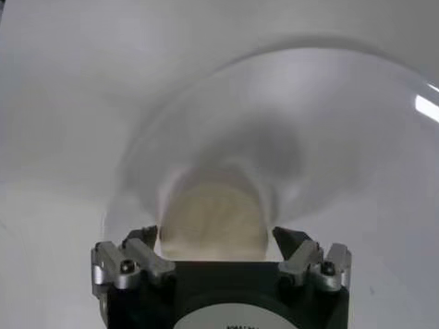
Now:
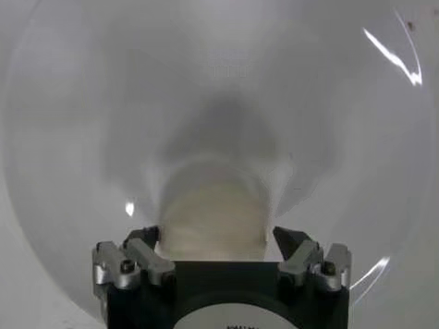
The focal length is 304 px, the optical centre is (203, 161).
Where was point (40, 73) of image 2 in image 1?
[149, 174]
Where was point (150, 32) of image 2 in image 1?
[252, 146]
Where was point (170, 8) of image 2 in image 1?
[276, 127]
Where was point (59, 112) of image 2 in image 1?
[158, 210]
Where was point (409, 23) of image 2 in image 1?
out of view
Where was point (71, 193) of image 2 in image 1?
hidden
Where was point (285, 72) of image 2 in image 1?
[379, 201]
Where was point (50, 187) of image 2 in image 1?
hidden
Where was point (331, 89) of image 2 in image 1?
[427, 226]
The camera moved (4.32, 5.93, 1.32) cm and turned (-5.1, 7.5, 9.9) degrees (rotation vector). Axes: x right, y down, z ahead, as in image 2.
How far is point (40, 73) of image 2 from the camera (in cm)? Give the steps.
Match in image 1: (149, 174)
Lens distortion: small
Corrected for the turn = (149, 174) rotated by (5.1, -7.5, -9.9) degrees = (108, 160)
Disparity in y = 160 - 73 = 87 px
Pixels from centre = 160 - 161 = -1 px
Depth = (focal length * move down - pixels from centre * move ahead) / disparity = (304 * 5.93 - (-1) * 1.32) / 87 = (1802.72 - (-1.32)) / 87 = 1804.04 / 87 = 20.7 cm
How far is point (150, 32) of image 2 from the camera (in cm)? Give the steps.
Match in image 1: (252, 146)
Lens distortion: small
Corrected for the turn = (252, 146) rotated by (5.1, -7.5, -9.9) degrees = (207, 114)
Disparity in y = 114 - 32 = 82 px
Pixels from centre = 114 - 161 = -47 px
Depth = (focal length * move down - pixels from centre * move ahead) / disparity = (304 * 5.93 - (-47) * 1.32) / 82 = (1802.72 - (-62.04)) / 82 = 1864.76 / 82 = 22.7 cm
